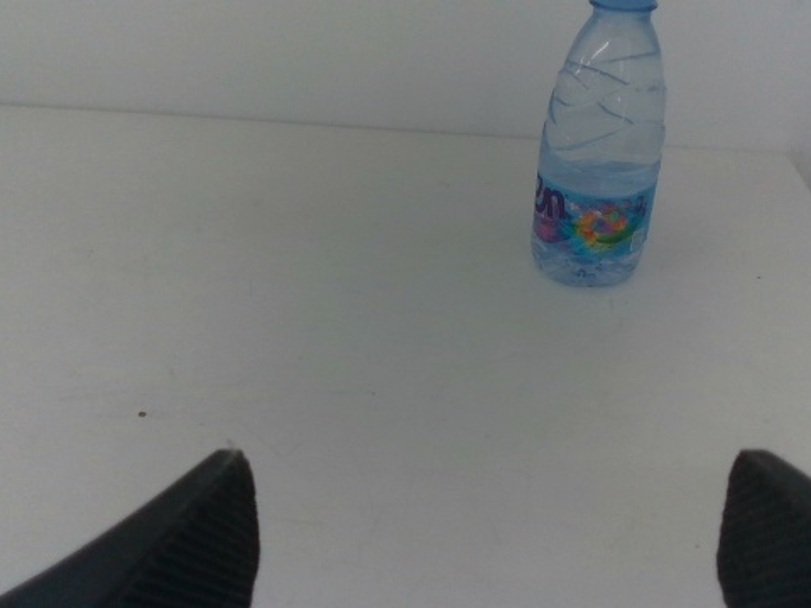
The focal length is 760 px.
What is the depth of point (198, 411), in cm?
35.0
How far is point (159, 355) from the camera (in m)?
0.380
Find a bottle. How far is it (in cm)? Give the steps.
Location: (602, 142)
Opposite edges: (542, 132), (661, 149)
Size in pixels = sqrt((661 - 542)**2 + (149 - 132)**2) = 120 px
True size ~ 6.3 cm
Depth = focal length * true size / size in pixels = 760 * 6.3 / 120 = 39.9 cm
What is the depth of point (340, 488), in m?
0.319
